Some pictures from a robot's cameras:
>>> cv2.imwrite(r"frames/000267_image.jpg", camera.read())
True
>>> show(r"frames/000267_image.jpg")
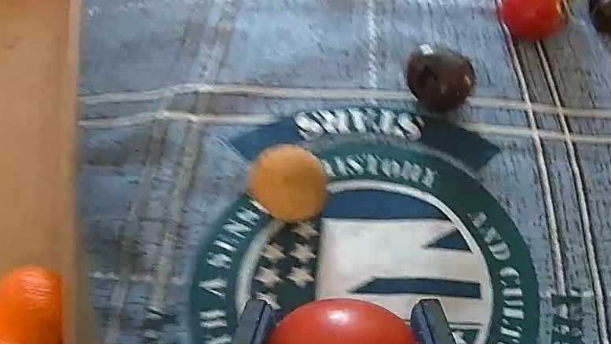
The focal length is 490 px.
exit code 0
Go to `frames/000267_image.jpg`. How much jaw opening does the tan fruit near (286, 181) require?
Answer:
~1.1 inches.
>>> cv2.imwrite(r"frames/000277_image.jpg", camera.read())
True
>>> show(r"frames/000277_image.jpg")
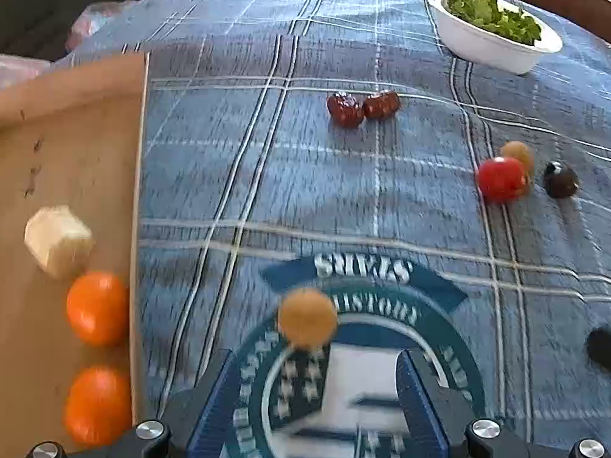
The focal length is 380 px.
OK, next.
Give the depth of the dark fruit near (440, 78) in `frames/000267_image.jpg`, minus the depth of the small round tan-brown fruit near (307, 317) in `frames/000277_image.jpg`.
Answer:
1.2 inches.
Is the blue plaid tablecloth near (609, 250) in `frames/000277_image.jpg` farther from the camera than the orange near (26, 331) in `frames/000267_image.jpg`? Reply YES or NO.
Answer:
YES.
